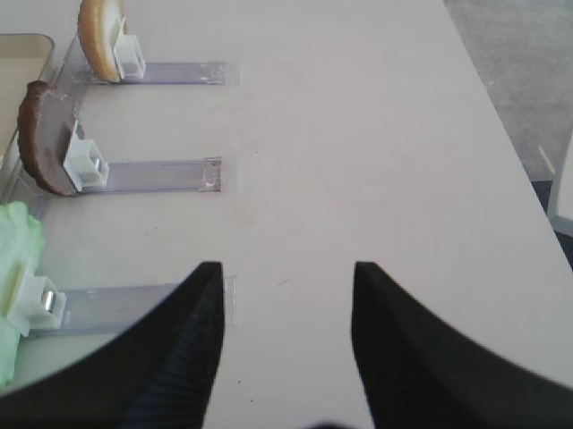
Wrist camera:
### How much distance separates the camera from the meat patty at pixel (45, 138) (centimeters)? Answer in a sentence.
Looking through the camera, the meat patty at pixel (45, 138) is about 32.6 cm away.

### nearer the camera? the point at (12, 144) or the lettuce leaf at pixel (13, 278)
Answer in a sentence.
Measured from the camera, the closer of the point at (12, 144) and the lettuce leaf at pixel (13, 278) is the lettuce leaf at pixel (13, 278).

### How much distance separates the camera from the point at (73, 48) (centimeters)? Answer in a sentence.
The point at (73, 48) lies at roughly 50.8 cm from the camera.

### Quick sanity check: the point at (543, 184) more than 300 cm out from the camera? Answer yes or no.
No

